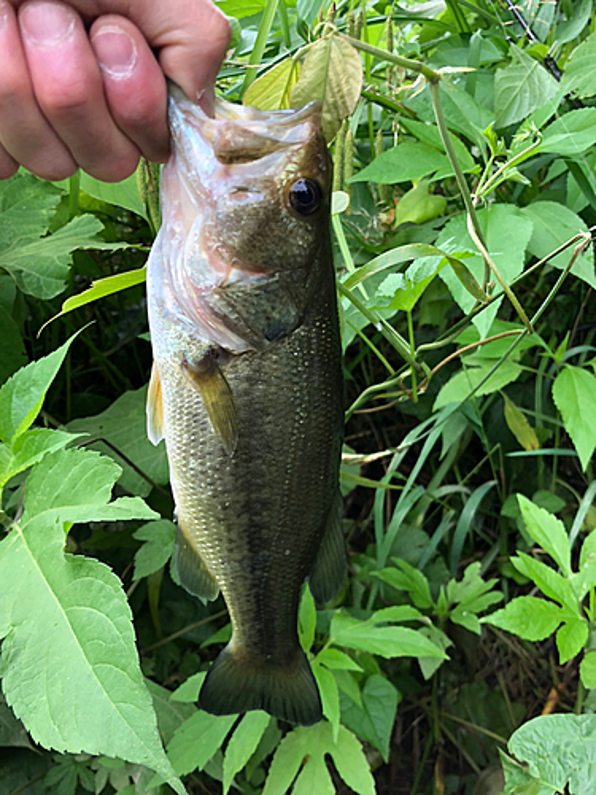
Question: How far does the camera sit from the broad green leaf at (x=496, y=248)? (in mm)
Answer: 438 mm

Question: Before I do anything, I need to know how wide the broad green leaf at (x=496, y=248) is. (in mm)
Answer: 55 mm

